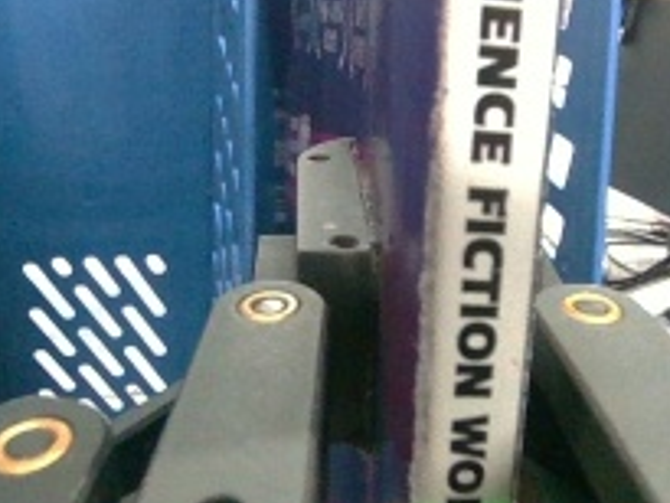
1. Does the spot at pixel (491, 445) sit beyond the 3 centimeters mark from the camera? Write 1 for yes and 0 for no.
1
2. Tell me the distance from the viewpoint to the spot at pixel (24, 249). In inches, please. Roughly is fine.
The depth is 10 inches.
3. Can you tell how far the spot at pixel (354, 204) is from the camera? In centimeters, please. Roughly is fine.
The spot at pixel (354, 204) sits about 9 centimeters away.
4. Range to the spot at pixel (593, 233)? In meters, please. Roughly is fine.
Around 0.16 meters.
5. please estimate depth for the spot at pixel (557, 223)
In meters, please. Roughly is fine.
It's roughly 0.18 meters from the lens.
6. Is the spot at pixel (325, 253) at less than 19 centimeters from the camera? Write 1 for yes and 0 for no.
1
